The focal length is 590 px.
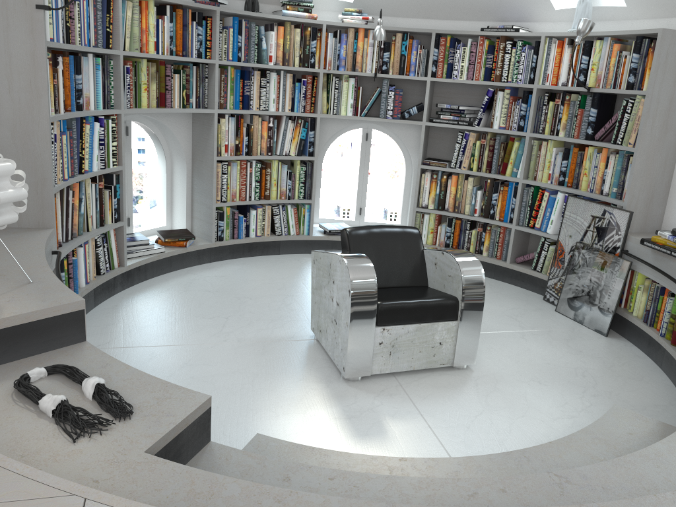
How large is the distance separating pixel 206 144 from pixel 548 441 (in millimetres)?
3394

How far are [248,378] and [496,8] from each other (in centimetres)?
369

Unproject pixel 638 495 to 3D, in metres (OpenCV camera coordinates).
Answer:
(0.98, 0.84, 1.90)

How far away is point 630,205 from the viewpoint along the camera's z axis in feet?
13.3

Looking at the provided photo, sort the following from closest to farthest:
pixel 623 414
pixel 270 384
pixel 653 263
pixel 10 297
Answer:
pixel 10 297 → pixel 623 414 → pixel 270 384 → pixel 653 263

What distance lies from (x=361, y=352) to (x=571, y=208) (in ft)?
7.49

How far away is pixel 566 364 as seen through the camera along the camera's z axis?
11.8ft

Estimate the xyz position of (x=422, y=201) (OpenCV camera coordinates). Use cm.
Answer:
(77, -31, 532)

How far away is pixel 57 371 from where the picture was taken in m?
2.01

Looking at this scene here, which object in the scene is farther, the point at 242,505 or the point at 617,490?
the point at 617,490

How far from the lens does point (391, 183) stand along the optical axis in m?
31.9

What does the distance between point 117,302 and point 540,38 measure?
12.6 feet

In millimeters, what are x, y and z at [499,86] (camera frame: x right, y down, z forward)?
(1413, -1306, 5124)

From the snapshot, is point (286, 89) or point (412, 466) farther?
point (286, 89)

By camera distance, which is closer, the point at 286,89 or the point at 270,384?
the point at 270,384

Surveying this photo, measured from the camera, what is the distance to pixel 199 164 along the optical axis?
16.2ft

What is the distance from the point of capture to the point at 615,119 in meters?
4.19

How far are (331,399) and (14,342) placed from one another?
1.51 m

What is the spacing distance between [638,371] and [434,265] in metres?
1.40

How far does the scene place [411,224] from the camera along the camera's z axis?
5.38 meters

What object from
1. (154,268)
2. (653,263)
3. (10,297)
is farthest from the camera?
(154,268)

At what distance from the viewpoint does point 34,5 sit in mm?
2868

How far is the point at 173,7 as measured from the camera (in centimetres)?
430
